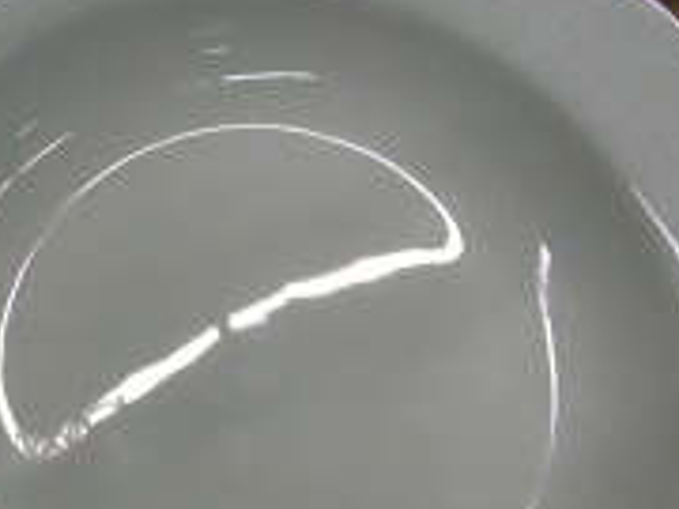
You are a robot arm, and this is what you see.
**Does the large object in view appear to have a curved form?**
Yes, it does.

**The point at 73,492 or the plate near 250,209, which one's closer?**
The point at 73,492

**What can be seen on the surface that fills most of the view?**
Bright white reflections are on the surface of the greyish dish.

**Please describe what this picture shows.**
The picture shows a close view of a smooth, glossy, greyish round dish with bright white streaks of reflected light across it.

